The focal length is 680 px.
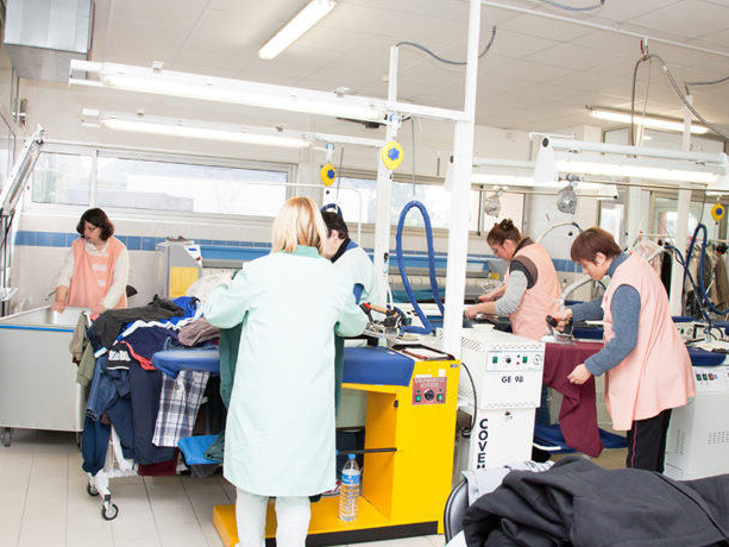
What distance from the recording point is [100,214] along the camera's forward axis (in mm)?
4757

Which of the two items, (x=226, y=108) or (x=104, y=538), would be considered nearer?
(x=104, y=538)

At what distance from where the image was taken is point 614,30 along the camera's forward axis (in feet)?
14.3

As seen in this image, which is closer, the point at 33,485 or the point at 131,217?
the point at 33,485

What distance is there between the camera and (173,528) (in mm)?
3118

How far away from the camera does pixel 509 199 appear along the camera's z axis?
8.29 meters

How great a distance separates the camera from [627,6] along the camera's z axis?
13.6ft

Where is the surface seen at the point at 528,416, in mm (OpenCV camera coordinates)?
(809, 706, 3314)

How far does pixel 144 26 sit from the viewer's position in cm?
505

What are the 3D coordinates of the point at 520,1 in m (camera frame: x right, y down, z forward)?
(0.97, -1.68, 4.18)

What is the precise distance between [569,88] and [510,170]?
141 centimetres

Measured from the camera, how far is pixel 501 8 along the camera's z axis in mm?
4232

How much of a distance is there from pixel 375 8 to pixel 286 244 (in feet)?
8.17

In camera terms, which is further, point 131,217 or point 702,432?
point 131,217

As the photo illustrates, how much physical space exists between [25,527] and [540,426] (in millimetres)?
2731

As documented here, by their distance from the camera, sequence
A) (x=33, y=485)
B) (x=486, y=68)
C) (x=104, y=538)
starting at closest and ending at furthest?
(x=104, y=538), (x=33, y=485), (x=486, y=68)

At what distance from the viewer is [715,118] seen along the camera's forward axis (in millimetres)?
6851

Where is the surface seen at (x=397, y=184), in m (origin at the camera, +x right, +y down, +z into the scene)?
(0.40, -1.07, 8.14)

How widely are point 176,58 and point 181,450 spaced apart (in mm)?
4015

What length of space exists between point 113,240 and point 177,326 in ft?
6.78

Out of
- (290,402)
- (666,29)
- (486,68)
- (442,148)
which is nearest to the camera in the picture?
(290,402)

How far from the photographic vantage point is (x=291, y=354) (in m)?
2.45

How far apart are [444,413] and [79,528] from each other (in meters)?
1.73
